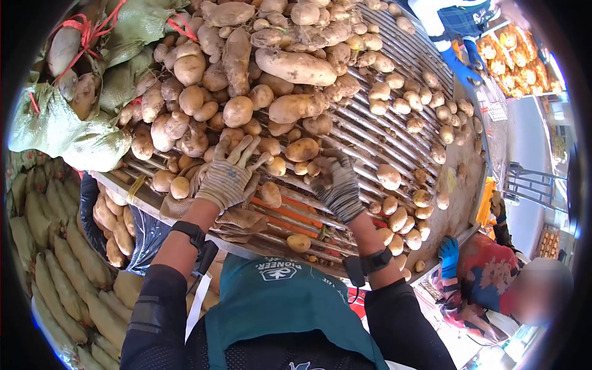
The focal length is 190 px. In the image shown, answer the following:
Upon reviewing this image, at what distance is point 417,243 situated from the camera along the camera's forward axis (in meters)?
0.479

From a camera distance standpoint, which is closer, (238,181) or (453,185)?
(238,181)

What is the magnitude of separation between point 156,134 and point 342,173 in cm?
40.6

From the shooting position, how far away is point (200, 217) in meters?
0.296

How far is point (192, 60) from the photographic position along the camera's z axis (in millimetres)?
259

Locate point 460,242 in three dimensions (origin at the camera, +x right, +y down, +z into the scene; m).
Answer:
(0.727, 0.230, 0.556)

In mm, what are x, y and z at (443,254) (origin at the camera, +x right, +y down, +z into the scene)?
(554, 238, 502)

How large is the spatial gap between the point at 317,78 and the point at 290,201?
280 millimetres

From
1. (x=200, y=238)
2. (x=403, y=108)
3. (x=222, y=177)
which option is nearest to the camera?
(x=200, y=238)

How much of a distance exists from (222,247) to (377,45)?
0.660 metres

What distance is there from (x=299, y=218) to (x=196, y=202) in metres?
0.245

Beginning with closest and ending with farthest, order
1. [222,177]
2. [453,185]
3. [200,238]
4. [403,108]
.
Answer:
1. [200,238]
2. [222,177]
3. [403,108]
4. [453,185]

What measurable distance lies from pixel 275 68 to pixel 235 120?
0.394 ft

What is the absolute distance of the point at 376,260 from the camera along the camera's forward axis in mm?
326

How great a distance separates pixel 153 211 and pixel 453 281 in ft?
3.167

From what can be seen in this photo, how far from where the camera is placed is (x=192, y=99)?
287 millimetres

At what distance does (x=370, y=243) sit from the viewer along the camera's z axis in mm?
347

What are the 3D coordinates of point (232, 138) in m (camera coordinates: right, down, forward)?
(-0.116, -0.098, 0.342)

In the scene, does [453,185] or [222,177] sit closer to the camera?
[222,177]

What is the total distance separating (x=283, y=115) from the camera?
1.092 ft

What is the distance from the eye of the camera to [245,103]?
0.999 feet

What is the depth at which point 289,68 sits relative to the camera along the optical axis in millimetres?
283
